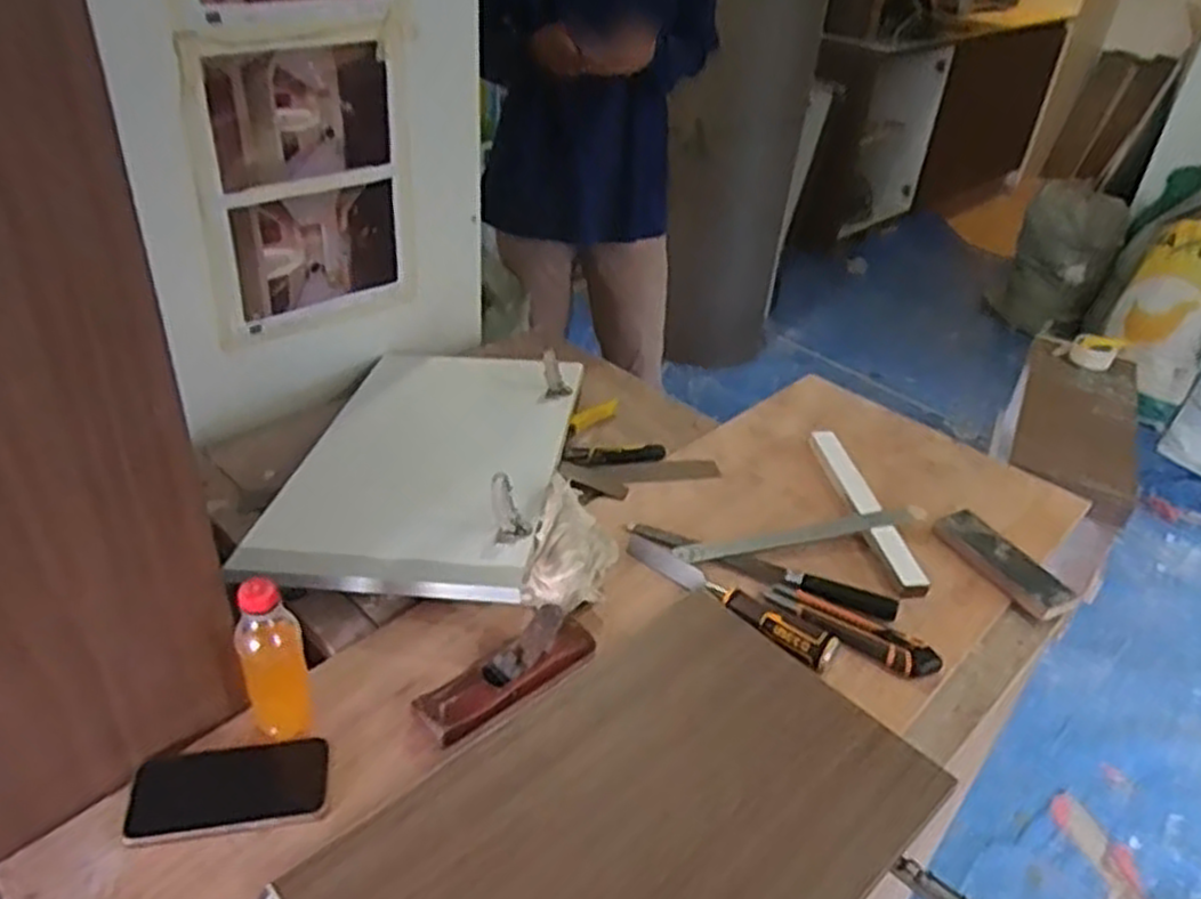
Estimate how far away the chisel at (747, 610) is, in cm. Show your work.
Opposite edges: (627, 548), (833, 658)
Real span parallel to the image plane ≈ 26.5 cm
Apparent span = √((833 − 627)² + (658 − 548)²) = 234 px
Focal length ≈ 870 px
Depth = focal length × real span ÷ apparent span = 870 × 26.5 ÷ 234 = 98.5 cm
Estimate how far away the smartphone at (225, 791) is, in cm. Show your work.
Opposite edges: (127, 804), (328, 774)
Real span parallel to the image plane ≈ 17.9 cm
Apparent span = √((328 − 127)² + (804 − 774)²) = 203 px
Depth = focal length × real span ÷ apparent span = 870 × 17.9 ÷ 203 = 76.7 cm
